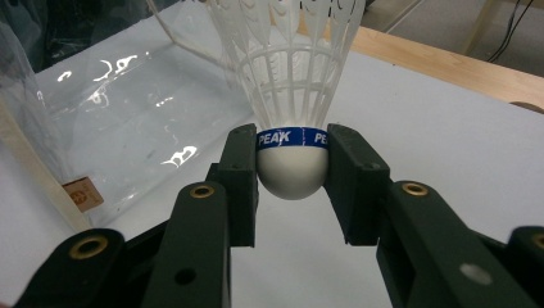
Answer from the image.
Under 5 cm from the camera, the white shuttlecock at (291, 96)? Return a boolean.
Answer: False
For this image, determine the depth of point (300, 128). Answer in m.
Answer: About 0.099 m.
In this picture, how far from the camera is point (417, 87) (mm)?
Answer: About 319 mm.
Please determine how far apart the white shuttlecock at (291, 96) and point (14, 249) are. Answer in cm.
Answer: About 28.1 cm.
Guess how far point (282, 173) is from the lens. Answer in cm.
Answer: About 9.8 cm.
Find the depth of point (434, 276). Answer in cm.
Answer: About 5.1 cm.
